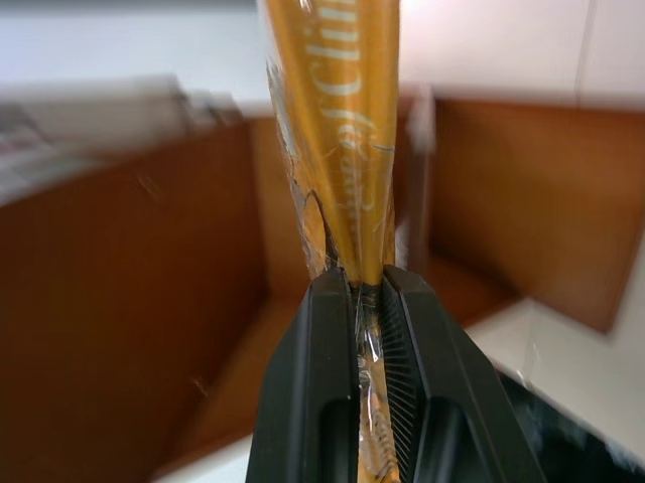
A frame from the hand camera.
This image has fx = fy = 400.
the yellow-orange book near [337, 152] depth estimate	8.1 cm
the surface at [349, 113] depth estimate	7.9 cm
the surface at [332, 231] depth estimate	8.7 cm
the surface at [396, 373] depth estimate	7.3 cm
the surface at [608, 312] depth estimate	28.0 cm
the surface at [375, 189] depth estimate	8.3 cm
